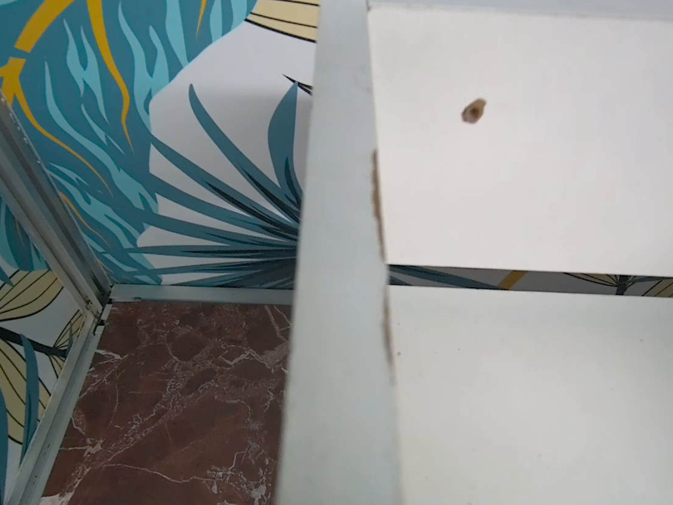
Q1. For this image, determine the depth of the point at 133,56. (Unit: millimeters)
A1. 329 millimeters

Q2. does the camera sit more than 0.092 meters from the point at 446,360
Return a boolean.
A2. true

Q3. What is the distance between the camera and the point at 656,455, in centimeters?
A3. 14.8 centimeters

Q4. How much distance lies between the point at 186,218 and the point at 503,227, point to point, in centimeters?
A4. 36.9 centimeters

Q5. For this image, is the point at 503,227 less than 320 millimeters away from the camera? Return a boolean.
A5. true

